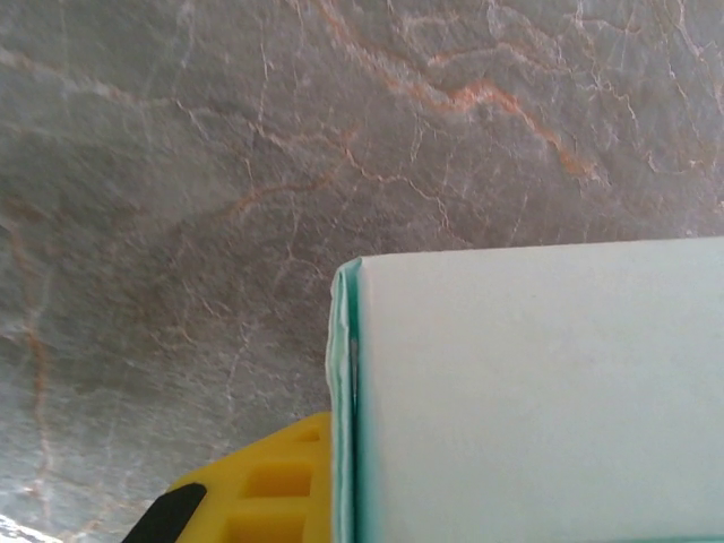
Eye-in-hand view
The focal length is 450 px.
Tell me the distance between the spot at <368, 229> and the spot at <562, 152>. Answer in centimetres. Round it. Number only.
10
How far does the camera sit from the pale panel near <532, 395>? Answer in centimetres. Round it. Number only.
5
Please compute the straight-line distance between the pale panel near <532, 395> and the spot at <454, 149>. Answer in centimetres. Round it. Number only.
11
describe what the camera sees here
A pale box-like object with a teal edge is in front of a grey-brown marbled surface, with part of a yellow and black plastic piece at the lower left.
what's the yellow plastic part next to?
It's next to the left edge of the pale box.
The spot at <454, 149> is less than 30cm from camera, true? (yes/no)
Yes
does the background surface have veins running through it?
Yes, it has white and rusty orange veins.
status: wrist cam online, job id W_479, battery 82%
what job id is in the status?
W_479
